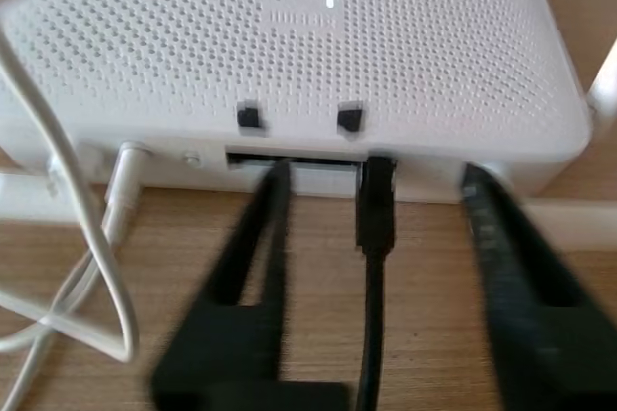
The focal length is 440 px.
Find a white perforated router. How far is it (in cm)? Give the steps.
Location: (167, 33)
Edge pixels: (28, 72), (573, 72)
Size in the image = 573 - 28 = 545 px
Real size ~ 16.7 cm
Depth = focal length * real size / size in the image = 440 * 16.7 / 545 = 13.5 cm
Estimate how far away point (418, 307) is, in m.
0.148
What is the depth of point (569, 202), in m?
0.178
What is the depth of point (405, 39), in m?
0.143
